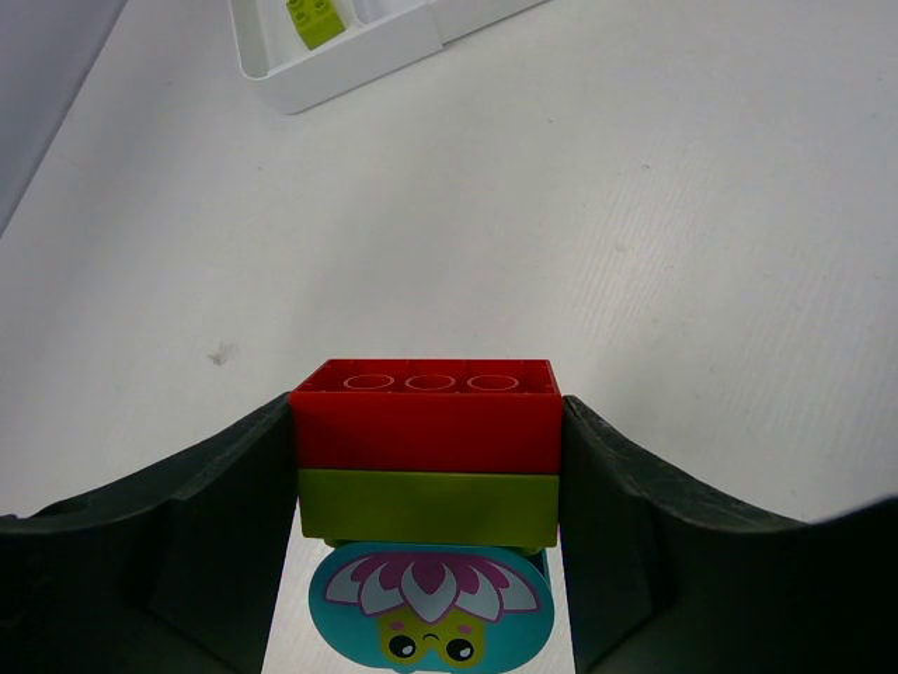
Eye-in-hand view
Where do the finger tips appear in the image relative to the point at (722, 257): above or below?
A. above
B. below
B
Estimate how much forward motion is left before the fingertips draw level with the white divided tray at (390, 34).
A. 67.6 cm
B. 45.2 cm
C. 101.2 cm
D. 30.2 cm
D
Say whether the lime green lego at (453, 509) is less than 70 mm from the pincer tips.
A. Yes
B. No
A
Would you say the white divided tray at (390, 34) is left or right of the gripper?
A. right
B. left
B
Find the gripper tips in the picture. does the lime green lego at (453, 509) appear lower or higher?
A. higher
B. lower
B
